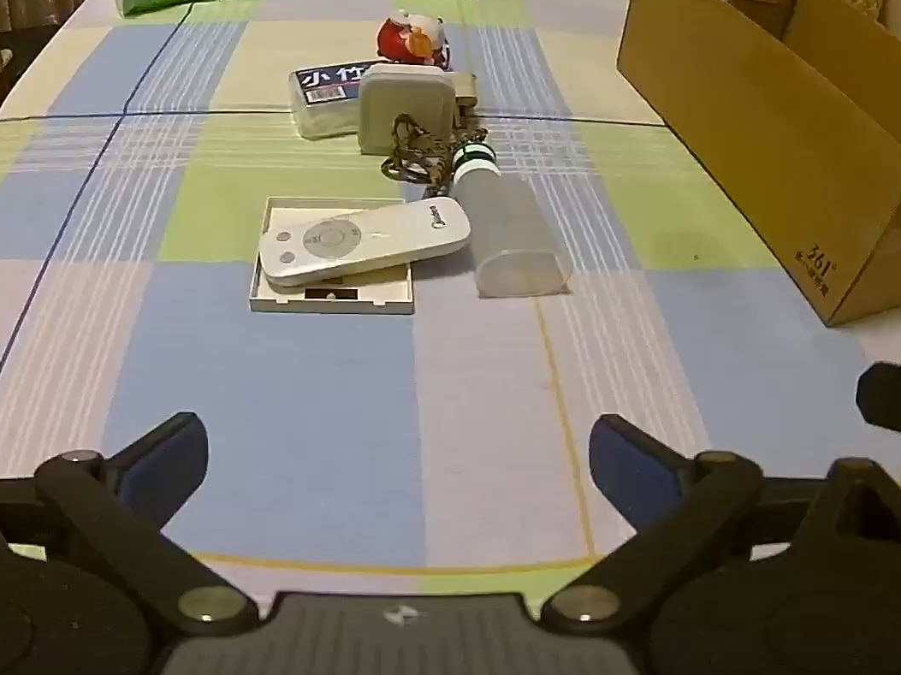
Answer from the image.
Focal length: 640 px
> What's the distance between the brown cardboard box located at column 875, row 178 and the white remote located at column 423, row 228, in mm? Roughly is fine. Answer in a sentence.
The Euclidean distance from the brown cardboard box located at column 875, row 178 to the white remote located at column 423, row 228 measures 269mm.
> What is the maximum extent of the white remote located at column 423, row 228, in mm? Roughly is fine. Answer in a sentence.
Taking its longest dimension, the white remote located at column 423, row 228 measures about 118mm.
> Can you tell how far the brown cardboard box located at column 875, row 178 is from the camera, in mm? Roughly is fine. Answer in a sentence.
The range from the camera to the brown cardboard box located at column 875, row 178 is 290mm.
